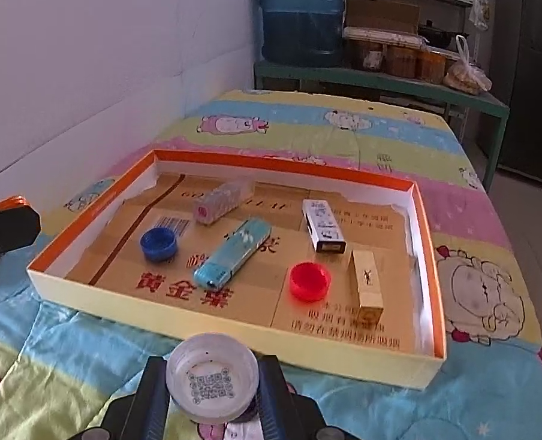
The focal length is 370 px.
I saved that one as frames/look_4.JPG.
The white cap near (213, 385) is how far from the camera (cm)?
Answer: The white cap near (213, 385) sits 10.7 cm from the camera.
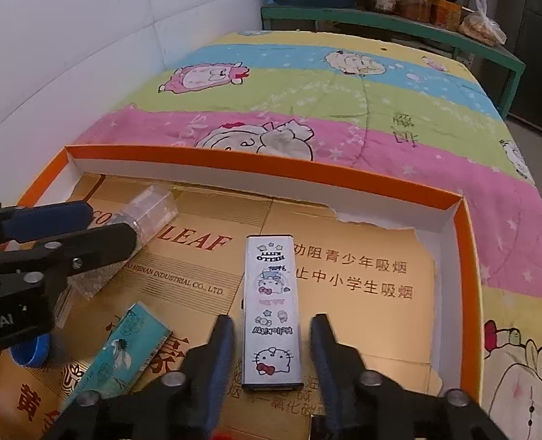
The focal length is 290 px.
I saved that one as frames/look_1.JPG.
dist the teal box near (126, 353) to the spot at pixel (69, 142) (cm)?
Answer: Measured in 3D, the distance from the teal box near (126, 353) to the spot at pixel (69, 142) is 29.3 cm.
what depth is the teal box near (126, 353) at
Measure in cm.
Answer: Judging by eye, the teal box near (126, 353) is 11.0 cm from the camera.
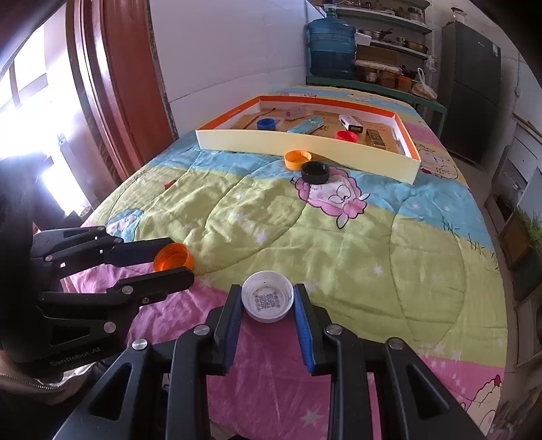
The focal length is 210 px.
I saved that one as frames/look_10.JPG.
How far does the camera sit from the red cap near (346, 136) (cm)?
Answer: The camera sees the red cap near (346, 136) at a depth of 26.7 cm.
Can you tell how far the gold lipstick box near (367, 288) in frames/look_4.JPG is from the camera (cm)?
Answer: The distance between the lens and the gold lipstick box near (367, 288) in frames/look_4.JPG is 25.4 cm.
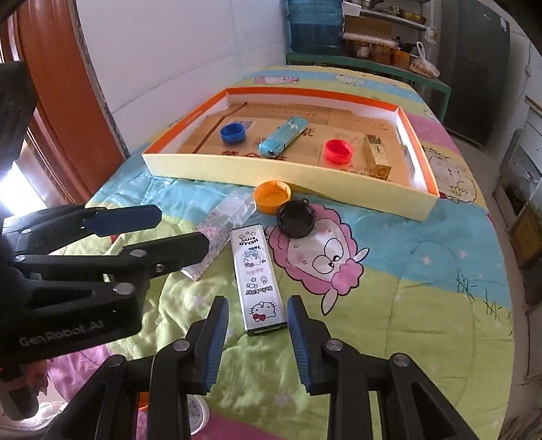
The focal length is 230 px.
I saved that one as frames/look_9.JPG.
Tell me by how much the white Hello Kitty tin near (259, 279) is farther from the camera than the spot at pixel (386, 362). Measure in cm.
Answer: Taking the spot at pixel (386, 362) as the reference, the white Hello Kitty tin near (259, 279) is farther away by 7.3 cm.
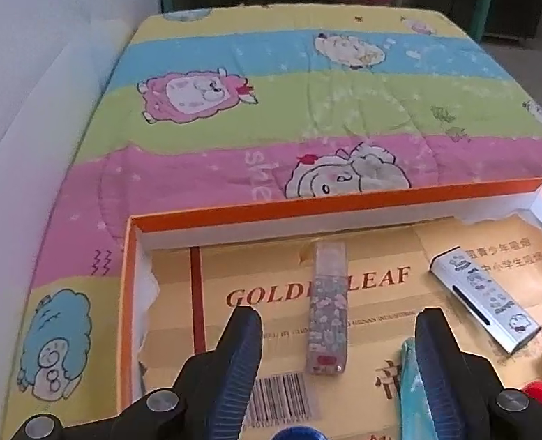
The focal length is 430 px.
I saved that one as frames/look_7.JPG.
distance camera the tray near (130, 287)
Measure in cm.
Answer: The tray near (130, 287) lies at roughly 23.1 cm from the camera.
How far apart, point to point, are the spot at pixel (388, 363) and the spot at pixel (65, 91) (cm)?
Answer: The estimated distance from the spot at pixel (65, 91) to the spot at pixel (388, 363) is 34.5 cm.
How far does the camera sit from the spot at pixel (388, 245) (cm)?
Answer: From where the picture was taken, the spot at pixel (388, 245) is about 27.7 cm away.
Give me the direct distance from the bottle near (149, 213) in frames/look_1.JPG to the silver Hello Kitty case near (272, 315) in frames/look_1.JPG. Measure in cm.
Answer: The segment joining the bottle near (149, 213) in frames/look_1.JPG and the silver Hello Kitty case near (272, 315) in frames/look_1.JPG has a length of 9.4 cm.
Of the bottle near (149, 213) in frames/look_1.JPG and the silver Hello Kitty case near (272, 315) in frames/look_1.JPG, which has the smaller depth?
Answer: The bottle near (149, 213) in frames/look_1.JPG and the silver Hello Kitty case near (272, 315) in frames/look_1.JPG differ in depth, and the closer of them is the silver Hello Kitty case.
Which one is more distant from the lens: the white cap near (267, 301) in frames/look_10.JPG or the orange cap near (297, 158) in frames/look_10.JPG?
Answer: Comparing the orange cap near (297, 158) in frames/look_10.JPG and the white cap near (267, 301) in frames/look_10.JPG, the more distant object is the orange cap.
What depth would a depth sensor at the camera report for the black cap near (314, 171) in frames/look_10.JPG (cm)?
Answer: Seen from the camera, the black cap near (314, 171) in frames/look_10.JPG lies at a depth of 20.9 cm.
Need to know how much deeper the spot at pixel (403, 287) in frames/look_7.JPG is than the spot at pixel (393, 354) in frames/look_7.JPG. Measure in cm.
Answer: Taking the spot at pixel (393, 354) in frames/look_7.JPG as the reference, the spot at pixel (403, 287) in frames/look_7.JPG is farther away by 3.5 cm.
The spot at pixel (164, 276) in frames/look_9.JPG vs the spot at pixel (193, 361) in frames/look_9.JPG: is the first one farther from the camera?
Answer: Yes
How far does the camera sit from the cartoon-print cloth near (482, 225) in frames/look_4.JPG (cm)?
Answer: The picture puts the cartoon-print cloth near (482, 225) in frames/look_4.JPG at a depth of 37.6 cm.
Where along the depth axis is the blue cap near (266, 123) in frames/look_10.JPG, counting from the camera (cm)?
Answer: The distance from the camera to the blue cap near (266, 123) in frames/look_10.JPG is 30.9 cm.
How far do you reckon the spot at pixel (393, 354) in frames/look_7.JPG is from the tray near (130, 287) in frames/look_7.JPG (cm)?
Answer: The spot at pixel (393, 354) in frames/look_7.JPG and the tray near (130, 287) in frames/look_7.JPG sit about 14.8 cm from each other.
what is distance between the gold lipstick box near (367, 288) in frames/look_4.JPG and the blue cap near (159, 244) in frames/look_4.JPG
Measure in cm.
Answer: Measured point to point, the gold lipstick box near (367, 288) in frames/look_4.JPG and the blue cap near (159, 244) in frames/look_4.JPG are 17.2 cm apart.
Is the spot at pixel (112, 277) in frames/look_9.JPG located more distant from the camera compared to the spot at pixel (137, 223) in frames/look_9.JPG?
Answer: No
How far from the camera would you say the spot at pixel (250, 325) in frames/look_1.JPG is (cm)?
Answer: The camera's distance to the spot at pixel (250, 325) in frames/look_1.JPG comes out to 11.8 cm.
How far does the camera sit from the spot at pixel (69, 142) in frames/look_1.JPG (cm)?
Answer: The distance from the camera to the spot at pixel (69, 142) in frames/look_1.JPG is 28.3 cm.
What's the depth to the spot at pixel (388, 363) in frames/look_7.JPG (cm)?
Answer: The spot at pixel (388, 363) in frames/look_7.JPG sits 21.5 cm from the camera.
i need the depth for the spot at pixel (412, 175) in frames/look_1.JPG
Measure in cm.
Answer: The depth of the spot at pixel (412, 175) in frames/look_1.JPG is 20.2 cm.
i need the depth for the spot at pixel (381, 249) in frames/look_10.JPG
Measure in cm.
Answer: The depth at the spot at pixel (381, 249) in frames/look_10.JPG is 14.6 cm.
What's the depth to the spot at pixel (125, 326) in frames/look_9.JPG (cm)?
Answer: Seen from the camera, the spot at pixel (125, 326) in frames/look_9.JPG lies at a depth of 6.1 cm.
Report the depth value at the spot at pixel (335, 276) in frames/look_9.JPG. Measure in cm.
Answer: The distance from the camera to the spot at pixel (335, 276) in frames/look_9.JPG is 14.8 cm.
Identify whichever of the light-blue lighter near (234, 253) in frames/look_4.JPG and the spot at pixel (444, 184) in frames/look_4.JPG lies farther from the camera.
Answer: In terms of distance to the camera, between the light-blue lighter near (234, 253) in frames/look_4.JPG and the spot at pixel (444, 184) in frames/look_4.JPG the larger belongs to the spot at pixel (444, 184) in frames/look_4.JPG.
